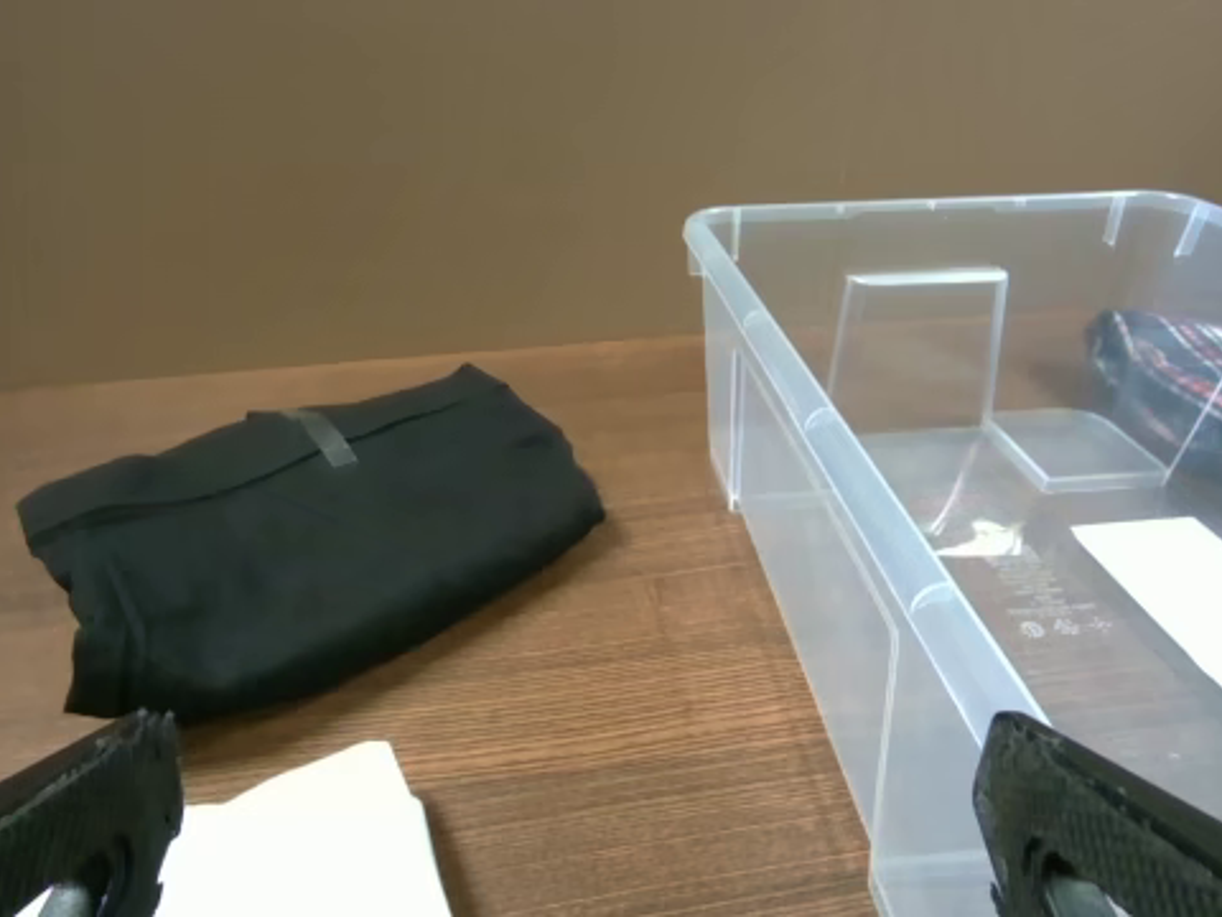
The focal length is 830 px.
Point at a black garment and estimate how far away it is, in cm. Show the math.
Position in the image: (263, 564)
Edge pixels: (73, 605), (587, 478)
Size in the image = sqrt((587 - 73)**2 + (605 - 478)**2) = 529 px
Real size ~ 22.1 cm
Distance = focal length * real size / size in the image = 830 * 22.1 / 529 = 34.7 cm
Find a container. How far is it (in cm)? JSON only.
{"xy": [1017, 368], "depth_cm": 48.1}
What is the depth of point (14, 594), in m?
0.40
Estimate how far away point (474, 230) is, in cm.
57.4
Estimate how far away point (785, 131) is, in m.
0.56
